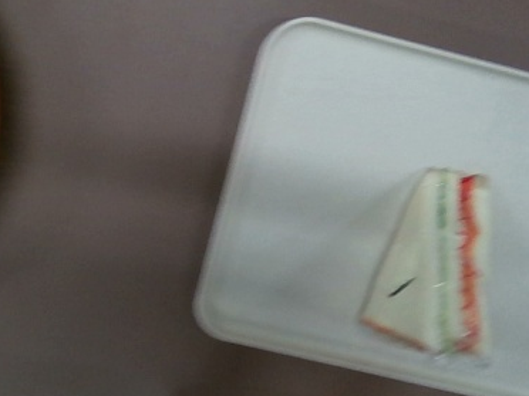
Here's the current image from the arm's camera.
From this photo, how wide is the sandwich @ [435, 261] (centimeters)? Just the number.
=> 7.9
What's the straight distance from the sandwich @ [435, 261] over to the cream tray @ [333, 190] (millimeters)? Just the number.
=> 94
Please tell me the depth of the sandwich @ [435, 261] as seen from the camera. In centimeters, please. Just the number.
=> 40.1
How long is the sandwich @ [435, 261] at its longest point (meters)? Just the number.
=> 0.138
